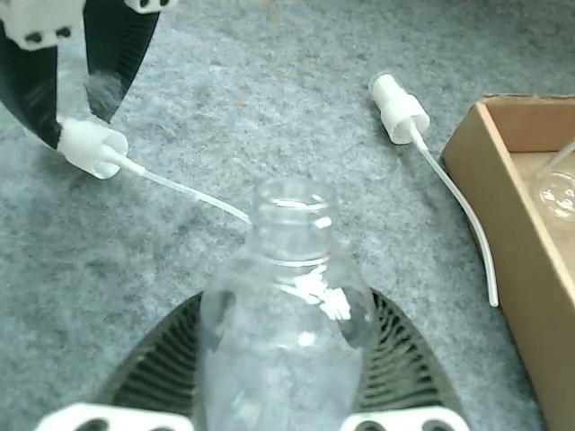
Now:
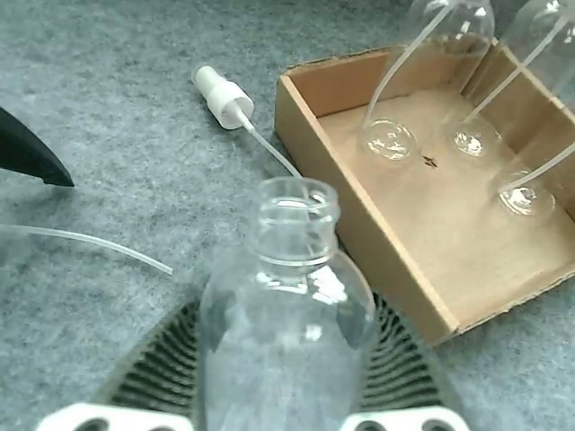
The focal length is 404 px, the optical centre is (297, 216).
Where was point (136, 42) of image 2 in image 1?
[318, 37]
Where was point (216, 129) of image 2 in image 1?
[382, 140]
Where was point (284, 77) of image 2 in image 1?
[480, 105]
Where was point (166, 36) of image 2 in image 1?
[348, 36]
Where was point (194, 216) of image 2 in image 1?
[347, 223]
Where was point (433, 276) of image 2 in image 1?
out of view
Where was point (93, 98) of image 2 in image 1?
[271, 82]
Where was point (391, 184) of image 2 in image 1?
[560, 246]
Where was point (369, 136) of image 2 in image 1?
[541, 184]
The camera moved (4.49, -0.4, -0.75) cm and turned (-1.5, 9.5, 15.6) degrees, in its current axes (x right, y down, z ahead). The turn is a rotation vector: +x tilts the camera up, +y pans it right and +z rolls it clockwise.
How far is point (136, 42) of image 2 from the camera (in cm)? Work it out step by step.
Same point in image 1: (318, 37)
Lens distortion: small
Corrected for the turn = (318, 37) rotated by (1.5, -9.5, -15.6) degrees = (200, 32)
Parallax in x = 200 − 136 = 64 px
Pixels from centre = 200 − 297 = -97 px
Depth = (focal length × move right − pixels from centre × move ahead) ÷ parallax = (404 × 4.49 − (-97) × (-0.75)) ÷ 64 = (1813.96 − 72.75) ÷ 64 = 1741.21 ÷ 64 = 27.2 cm
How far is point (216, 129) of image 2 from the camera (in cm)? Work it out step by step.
Same point in image 1: (382, 140)
Lens distortion: small
Corrected for the turn = (382, 140) rotated by (1.5, -9.5, -15.6) degrees = (290, 120)
Parallax in x = 290 − 216 = 74 px
Pixels from centre = 290 − 297 = -7 px
Depth = (focal length × move right − pixels from centre × move ahead) ÷ parallax = (404 × 4.49 − (-7) × (-0.75)) ÷ 74 = (1813.96 − 5.25) ÷ 74 = 1808.71 ÷ 74 = 24.4 cm
